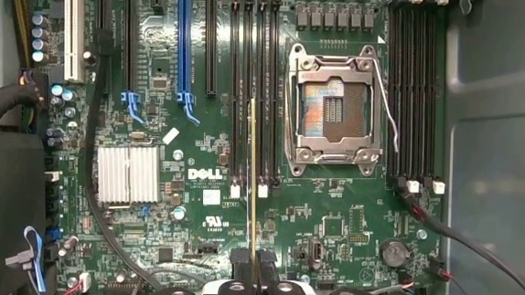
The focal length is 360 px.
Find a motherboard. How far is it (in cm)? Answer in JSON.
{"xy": [273, 97], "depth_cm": 27.9}
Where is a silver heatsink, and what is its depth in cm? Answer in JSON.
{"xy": [127, 169], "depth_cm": 27.3}
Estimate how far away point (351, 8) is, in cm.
28.1
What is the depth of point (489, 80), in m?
0.247
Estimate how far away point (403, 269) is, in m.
0.291
